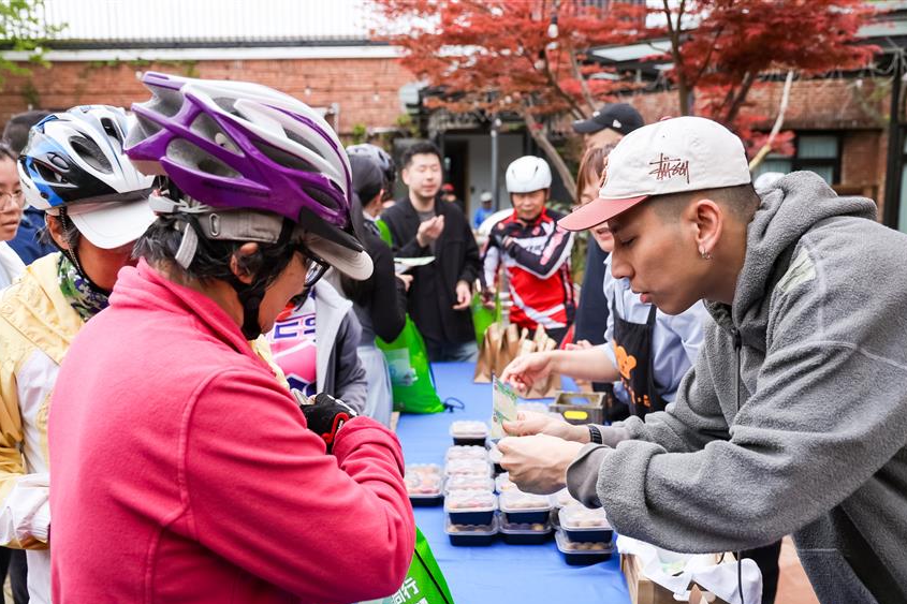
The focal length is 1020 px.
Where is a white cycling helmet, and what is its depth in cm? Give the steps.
Pixel: (87, 174)
Edge pixels: (45, 117), (134, 238)
Size in pixels = sqrt((134 - 45)^2 + (238 - 117)^2) = 150 px
Actual size: about 21.4 cm
Depth = focal length * actual size / size in pixels = 1020 * 21.4 / 150 = 145.5 cm
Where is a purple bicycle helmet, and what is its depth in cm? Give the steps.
Pixel: (249, 156)
Edge pixels: (135, 104), (371, 265)
Size in pixels = sqrt((371 - 135)^2 + (265 - 104)^2) = 286 px
Actual size: about 29.4 cm
Depth = focal length * actual size / size in pixels = 1020 * 29.4 / 286 = 104.9 cm
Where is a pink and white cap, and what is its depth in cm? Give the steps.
Pixel: (666, 166)
Edge pixels: (558, 222), (739, 138)
Size in pixels = sqrt((739 - 558)^2 + (222 - 138)^2) = 200 px
Actual size: about 24.4 cm
Depth = focal length * actual size / size in pixels = 1020 * 24.4 / 200 = 124.4 cm
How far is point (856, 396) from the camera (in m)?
1.102
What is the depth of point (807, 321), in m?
1.131
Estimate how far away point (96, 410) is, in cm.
96.7
